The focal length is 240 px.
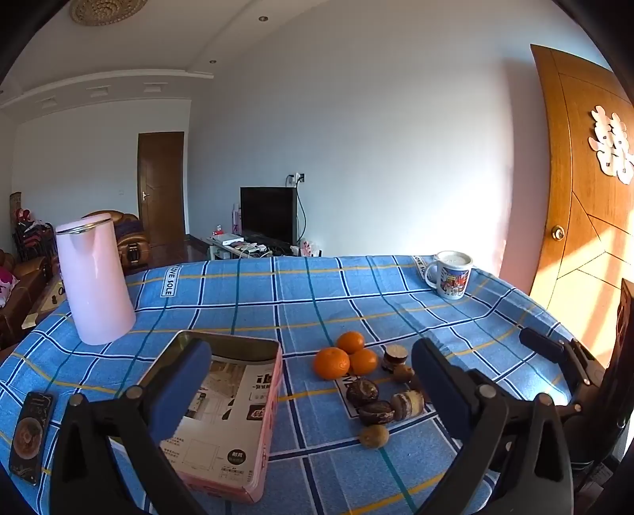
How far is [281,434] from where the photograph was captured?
0.688 ft

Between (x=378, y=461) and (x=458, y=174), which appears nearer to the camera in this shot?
(x=378, y=461)

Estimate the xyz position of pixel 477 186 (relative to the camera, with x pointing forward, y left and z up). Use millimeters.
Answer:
(945, -837, 422)

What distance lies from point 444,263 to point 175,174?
4478mm

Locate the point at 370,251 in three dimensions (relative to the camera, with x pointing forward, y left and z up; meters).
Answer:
(1.524, -0.390, 0.128)

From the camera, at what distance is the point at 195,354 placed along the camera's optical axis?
0.092 m

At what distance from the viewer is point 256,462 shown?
141 millimetres

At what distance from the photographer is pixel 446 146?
1001 mm

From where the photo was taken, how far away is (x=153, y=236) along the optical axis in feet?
11.877

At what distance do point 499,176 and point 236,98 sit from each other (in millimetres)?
2735

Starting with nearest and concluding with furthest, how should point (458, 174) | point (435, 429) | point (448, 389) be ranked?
1. point (448, 389)
2. point (435, 429)
3. point (458, 174)

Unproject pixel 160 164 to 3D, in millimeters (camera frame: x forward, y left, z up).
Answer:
(3349, 2606, 1853)

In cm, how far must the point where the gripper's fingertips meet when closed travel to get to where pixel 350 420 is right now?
17.0

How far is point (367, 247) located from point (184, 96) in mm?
4178

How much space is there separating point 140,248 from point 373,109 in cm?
303.8

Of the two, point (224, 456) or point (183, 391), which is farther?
point (224, 456)

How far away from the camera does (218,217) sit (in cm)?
302.7

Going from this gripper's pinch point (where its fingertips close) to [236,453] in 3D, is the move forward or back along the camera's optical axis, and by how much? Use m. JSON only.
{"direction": "forward", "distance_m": 0.050}

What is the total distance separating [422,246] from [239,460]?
1338 mm

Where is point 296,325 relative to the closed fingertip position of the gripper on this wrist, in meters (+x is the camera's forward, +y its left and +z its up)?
(0.282, 0.022, -0.058)

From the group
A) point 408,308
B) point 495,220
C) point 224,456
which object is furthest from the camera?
point 495,220

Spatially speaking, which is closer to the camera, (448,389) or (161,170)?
(448,389)

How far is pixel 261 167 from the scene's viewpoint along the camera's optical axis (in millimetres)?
2142

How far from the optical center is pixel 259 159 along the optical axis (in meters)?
2.140

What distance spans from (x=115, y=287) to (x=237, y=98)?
281.9cm

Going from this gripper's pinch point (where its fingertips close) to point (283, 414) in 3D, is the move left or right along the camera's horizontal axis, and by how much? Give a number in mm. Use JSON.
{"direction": "left", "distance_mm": 29}

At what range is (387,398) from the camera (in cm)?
25.9
